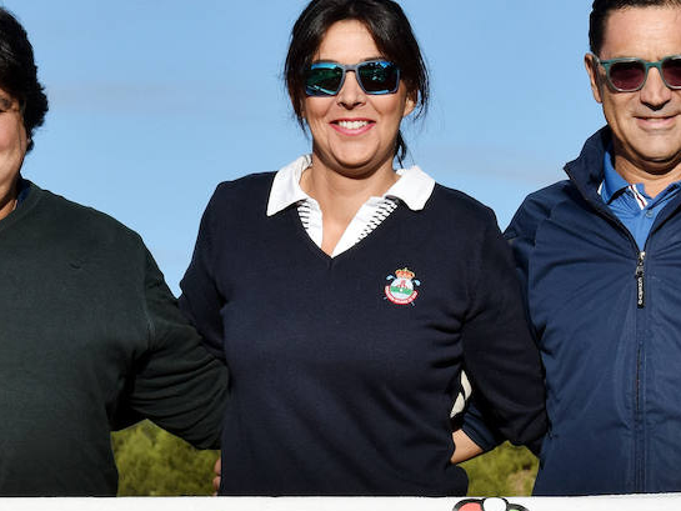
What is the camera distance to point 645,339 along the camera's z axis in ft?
13.8

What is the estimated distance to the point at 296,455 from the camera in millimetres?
4148

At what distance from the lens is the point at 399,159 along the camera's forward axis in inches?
177

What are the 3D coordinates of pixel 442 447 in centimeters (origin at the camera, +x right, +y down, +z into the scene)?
(26, 48, 426)

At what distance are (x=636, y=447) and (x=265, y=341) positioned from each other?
3.06ft

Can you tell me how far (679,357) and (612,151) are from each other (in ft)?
2.10

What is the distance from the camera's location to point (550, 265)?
4422mm

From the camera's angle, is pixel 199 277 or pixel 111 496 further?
pixel 199 277

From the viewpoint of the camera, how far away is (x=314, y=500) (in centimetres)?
362

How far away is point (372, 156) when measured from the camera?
431 cm

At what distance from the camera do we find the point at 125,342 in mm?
4298

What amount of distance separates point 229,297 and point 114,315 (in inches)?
12.0

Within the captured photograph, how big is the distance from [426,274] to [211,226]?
2.09 ft

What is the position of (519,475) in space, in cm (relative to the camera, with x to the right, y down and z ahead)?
(291, 359, 2788)

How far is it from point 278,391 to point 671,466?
3.15 feet

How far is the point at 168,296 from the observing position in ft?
14.8

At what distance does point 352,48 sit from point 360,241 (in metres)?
0.48

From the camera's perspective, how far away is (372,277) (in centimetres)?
426

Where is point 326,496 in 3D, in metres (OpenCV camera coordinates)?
(-0.03, 0.55, 3.87)
